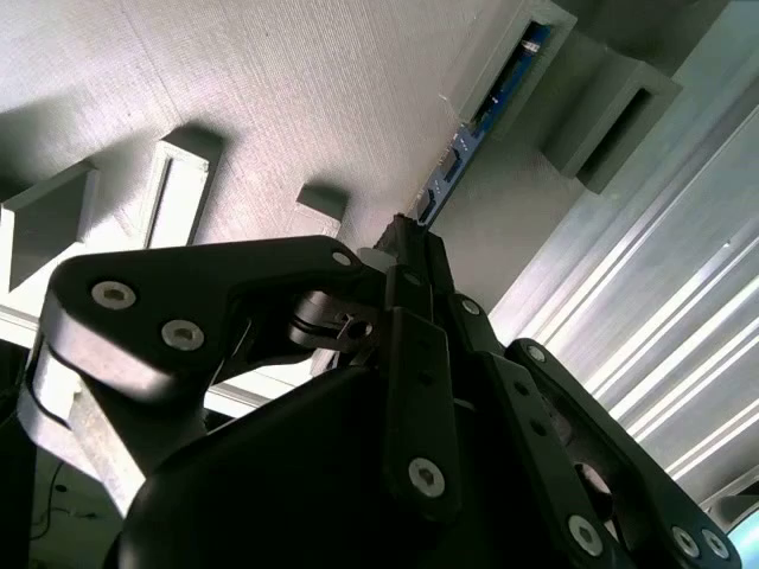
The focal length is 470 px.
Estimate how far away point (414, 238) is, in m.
0.15
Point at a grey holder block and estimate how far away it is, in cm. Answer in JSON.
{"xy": [629, 95], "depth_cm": 12.7}
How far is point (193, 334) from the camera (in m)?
0.07
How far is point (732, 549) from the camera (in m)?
0.08
